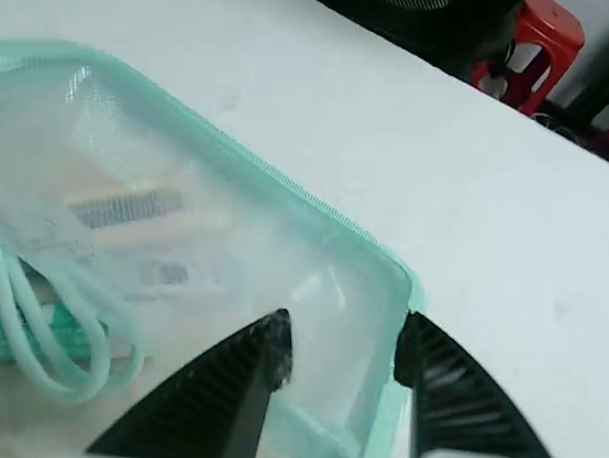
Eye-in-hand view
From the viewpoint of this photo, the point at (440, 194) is 346 millimetres away.
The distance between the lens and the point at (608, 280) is 369 millimetres.
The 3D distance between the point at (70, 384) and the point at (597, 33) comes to 2328 millimetres.
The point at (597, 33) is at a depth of 1973 millimetres.
